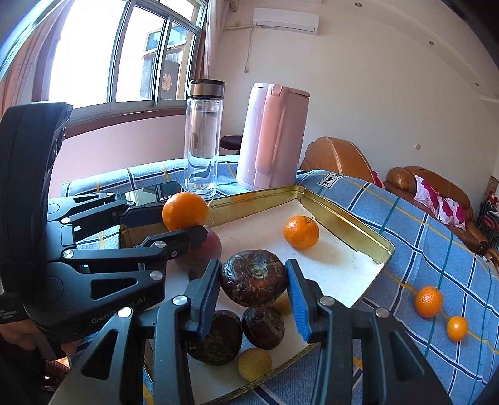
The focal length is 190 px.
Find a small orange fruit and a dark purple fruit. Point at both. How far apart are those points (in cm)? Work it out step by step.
Small orange fruit: pixel (300, 230), depth ≈ 23.3 cm
Dark purple fruit: pixel (220, 346), depth ≈ 10.5 cm
Gap in the image plane ≈ 10.7 cm
Depth gap = 23.3 − 10.5 = 12.8 cm
Distance = √(gap in the image plane² + depth gap²) = √(10.7² + 12.8²) = 16.7 cm
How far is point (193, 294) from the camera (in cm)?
8.4
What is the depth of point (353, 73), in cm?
162.7
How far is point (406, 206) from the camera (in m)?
0.302
